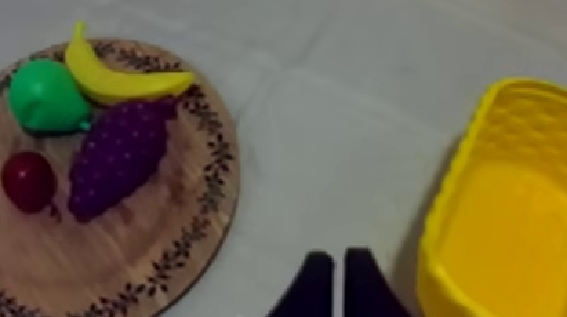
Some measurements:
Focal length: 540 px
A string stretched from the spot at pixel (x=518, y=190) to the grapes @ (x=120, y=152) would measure 0.346 metres.
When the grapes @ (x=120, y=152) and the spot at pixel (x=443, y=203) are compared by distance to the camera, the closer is the spot at pixel (x=443, y=203).
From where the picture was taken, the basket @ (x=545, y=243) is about 0.431 metres away.
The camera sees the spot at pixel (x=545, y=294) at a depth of 0.405 metres.
